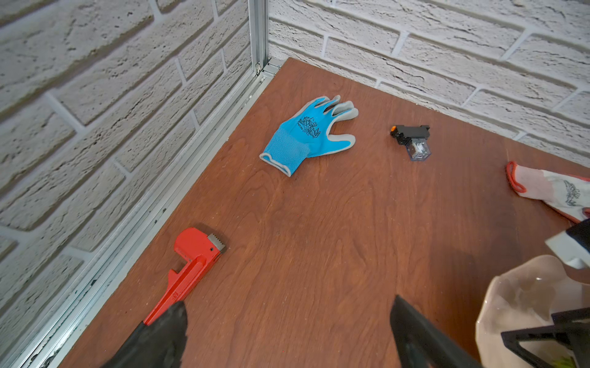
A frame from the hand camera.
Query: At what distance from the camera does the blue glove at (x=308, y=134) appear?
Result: 38.8 cm
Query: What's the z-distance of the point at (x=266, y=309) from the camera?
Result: 26.3 cm
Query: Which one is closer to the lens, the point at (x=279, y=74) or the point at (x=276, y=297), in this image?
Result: the point at (x=276, y=297)
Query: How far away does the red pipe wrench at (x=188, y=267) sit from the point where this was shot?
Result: 25.8 cm
